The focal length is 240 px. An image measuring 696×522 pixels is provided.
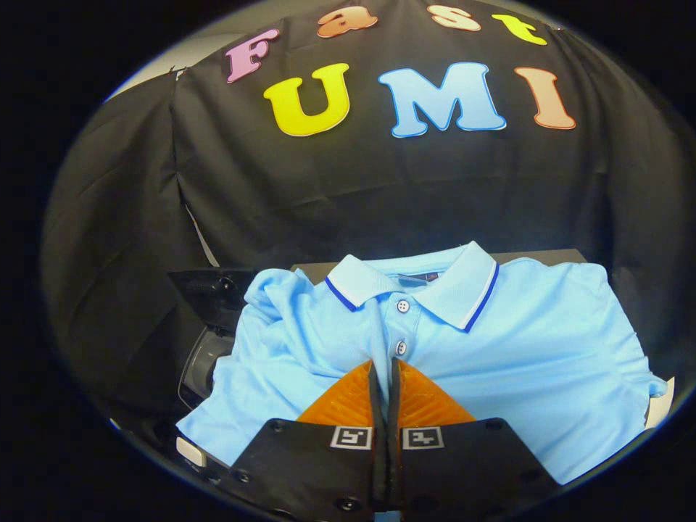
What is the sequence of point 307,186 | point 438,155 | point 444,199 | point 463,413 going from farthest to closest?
point 307,186, point 444,199, point 438,155, point 463,413

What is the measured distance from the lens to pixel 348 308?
182mm

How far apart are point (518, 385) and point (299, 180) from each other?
34.90 inches

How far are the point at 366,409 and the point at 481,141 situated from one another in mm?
771

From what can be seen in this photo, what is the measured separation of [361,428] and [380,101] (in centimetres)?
84.2

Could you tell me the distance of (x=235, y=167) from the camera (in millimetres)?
807

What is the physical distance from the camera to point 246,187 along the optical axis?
33.40 inches

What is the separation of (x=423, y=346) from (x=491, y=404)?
0.218 feet

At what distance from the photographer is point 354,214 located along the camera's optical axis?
848mm

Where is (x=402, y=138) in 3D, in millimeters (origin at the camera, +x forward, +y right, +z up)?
(644, 150, 448)

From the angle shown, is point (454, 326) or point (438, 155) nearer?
point (454, 326)

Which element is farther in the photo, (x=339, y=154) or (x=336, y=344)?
(x=339, y=154)

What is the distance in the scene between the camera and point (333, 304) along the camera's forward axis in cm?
18.9

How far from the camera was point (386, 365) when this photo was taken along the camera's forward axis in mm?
126

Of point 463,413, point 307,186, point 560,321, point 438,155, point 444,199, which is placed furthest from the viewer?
point 307,186

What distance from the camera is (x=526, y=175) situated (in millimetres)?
534

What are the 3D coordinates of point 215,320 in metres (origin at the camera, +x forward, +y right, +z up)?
(0.541, -0.358, -0.171)

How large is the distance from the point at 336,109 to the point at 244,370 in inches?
33.21

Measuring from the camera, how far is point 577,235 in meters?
0.54

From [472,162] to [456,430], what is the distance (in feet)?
2.50

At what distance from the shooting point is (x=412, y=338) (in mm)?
151

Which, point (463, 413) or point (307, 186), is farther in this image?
point (307, 186)

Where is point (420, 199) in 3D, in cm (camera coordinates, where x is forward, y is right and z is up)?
(74.0, 23.5, 24.0)
